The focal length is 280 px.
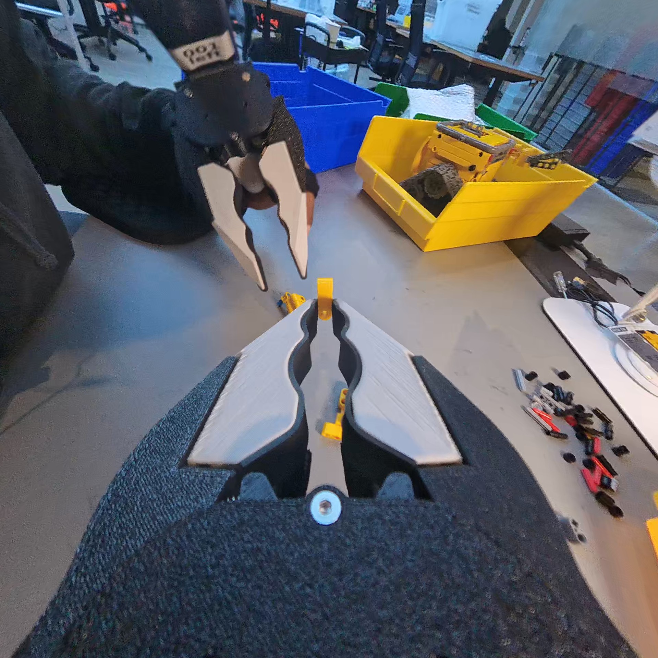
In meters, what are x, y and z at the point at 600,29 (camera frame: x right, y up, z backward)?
(3.376, 3.721, -3.436)

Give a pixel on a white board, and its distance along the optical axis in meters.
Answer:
(587,341), 0.325 meters

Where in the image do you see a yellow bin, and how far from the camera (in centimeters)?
(498, 220), 39.6 centimeters

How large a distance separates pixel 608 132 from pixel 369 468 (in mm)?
5463

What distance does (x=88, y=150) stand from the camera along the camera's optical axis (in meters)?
0.292

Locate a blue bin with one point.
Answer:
(331,117)

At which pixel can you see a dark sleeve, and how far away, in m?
(107, 142), 0.288 m

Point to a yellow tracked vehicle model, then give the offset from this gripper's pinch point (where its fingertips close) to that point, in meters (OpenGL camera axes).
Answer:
(459,153), offset (0.180, 0.228, -0.229)

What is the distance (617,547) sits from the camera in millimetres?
192

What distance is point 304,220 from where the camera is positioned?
0.220m

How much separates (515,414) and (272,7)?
289.4 cm

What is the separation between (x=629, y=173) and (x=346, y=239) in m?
5.425

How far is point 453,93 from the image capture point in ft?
1.924

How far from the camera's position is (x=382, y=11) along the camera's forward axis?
313.7 centimetres

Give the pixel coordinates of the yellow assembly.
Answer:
(292, 301)

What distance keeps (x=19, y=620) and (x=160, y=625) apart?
0.570ft

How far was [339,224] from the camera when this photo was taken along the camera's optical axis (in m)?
0.400

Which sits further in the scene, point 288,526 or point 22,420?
point 22,420

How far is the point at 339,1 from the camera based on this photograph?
4577 millimetres

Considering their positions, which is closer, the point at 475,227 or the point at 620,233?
the point at 475,227

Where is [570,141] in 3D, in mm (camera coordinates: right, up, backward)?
(3366, 2611, -3849)

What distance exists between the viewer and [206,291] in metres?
0.273

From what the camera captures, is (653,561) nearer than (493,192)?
Yes
